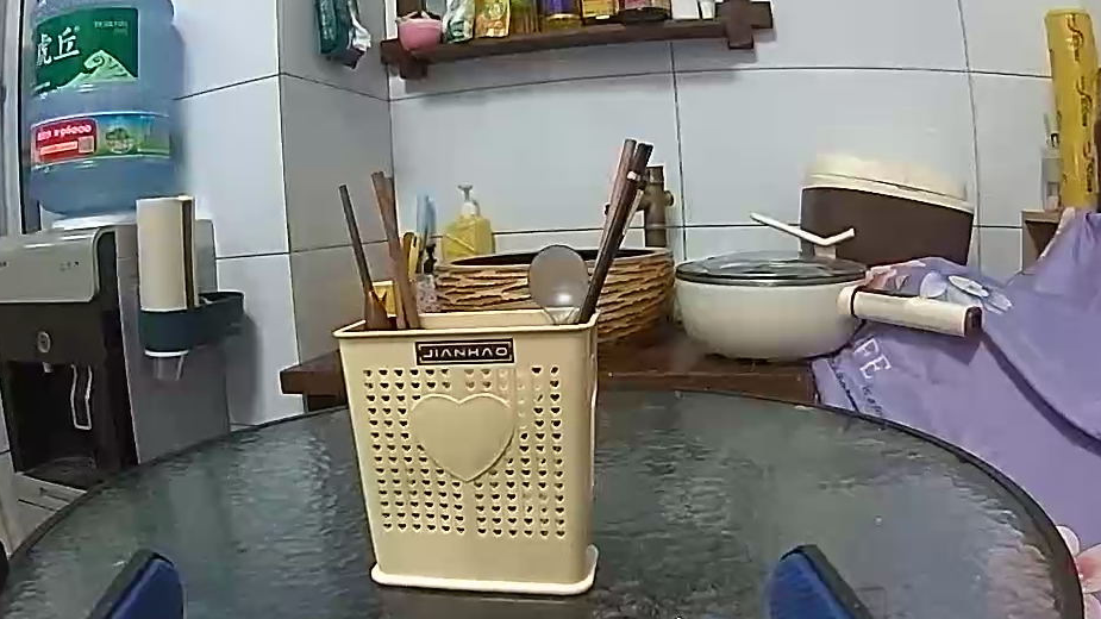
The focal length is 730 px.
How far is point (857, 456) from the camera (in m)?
0.576
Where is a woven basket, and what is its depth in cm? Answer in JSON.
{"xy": [483, 283], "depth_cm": 104.5}
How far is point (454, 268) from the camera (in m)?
1.085
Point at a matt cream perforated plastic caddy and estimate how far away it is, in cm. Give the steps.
Position in the image: (470, 412)
Edge pixels: (358, 452), (592, 451)
Size in pixels = sqrt((592 - 358)^2 + (452 - 451)^2) = 234 px
Physical size: about 13.2 cm
Distance from the camera = focal length * physical size / size in pixels = 730 * 13.2 / 234 = 41.2 cm
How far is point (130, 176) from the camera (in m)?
1.079
